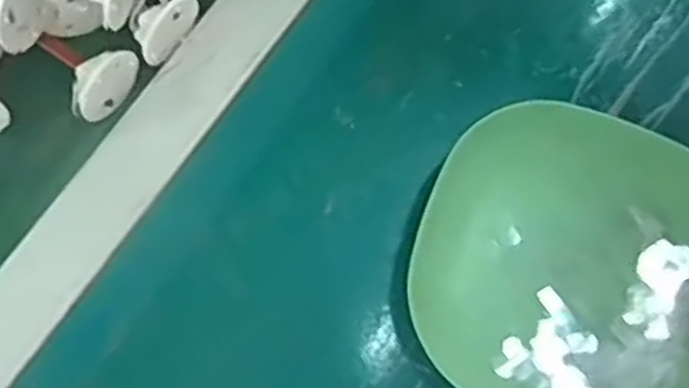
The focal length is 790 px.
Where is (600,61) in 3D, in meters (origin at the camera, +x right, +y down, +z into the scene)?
(0.130, -0.067, 0.412)

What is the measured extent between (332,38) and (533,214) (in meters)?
0.134

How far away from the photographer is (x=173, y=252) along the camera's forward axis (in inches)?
14.50

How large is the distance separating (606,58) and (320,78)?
0.146 metres

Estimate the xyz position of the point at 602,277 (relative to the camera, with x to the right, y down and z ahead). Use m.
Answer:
(0.121, 0.039, 0.382)

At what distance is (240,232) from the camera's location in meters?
0.373

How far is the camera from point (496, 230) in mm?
378

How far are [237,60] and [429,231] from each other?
0.432ft

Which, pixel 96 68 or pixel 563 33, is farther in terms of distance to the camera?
pixel 563 33

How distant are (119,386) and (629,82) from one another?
0.291 m

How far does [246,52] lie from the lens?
15.89 inches

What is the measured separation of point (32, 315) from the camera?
1.188 ft

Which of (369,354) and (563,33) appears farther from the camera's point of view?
(563,33)

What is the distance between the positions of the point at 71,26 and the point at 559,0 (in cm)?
25.5

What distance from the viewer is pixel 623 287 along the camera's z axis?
381 millimetres

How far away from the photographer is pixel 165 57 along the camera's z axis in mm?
402

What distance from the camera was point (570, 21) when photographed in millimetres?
419

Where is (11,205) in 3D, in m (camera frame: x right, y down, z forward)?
(-0.169, 0.006, 0.391)

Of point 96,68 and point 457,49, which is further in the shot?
point 457,49

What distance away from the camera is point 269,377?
362 mm
